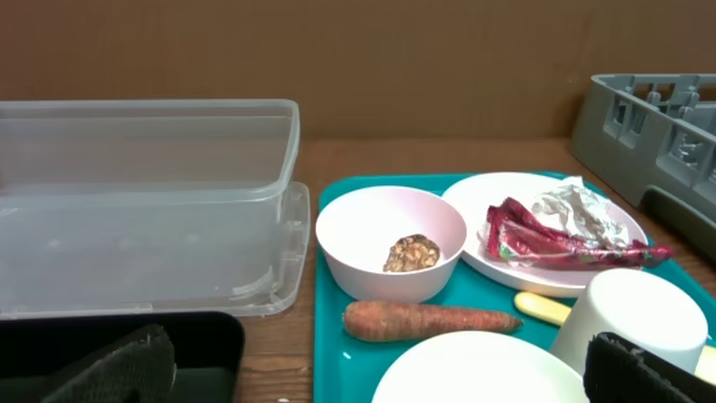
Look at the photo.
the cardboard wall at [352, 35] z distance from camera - 55 centimetres
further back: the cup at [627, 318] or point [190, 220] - point [190, 220]
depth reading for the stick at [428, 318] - 29 centimetres
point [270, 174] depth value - 47 centimetres
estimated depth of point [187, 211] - 28 centimetres
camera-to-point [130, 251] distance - 30 centimetres
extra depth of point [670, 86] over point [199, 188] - 10 centimetres
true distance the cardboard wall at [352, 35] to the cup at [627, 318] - 45 centimetres
